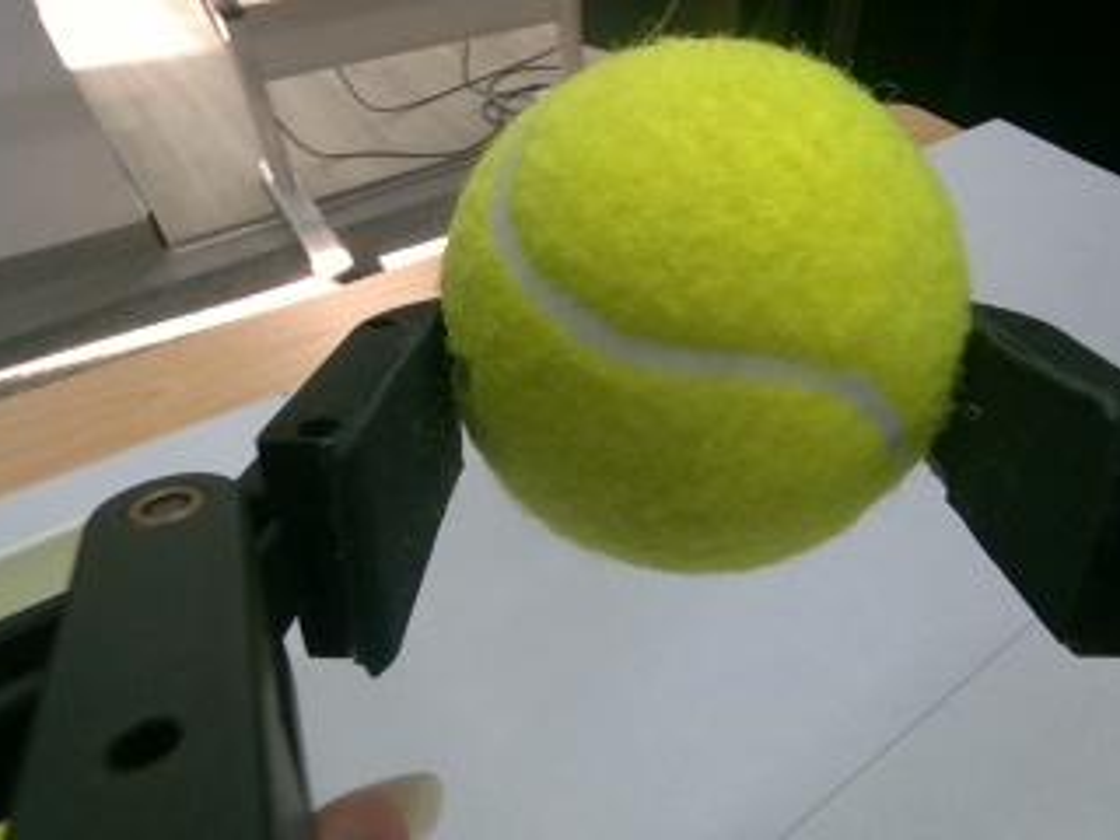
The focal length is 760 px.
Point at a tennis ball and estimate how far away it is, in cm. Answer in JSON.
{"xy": [705, 313], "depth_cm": 6.5}
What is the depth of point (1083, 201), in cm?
55.4
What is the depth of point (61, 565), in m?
0.218
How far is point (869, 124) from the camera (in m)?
0.072
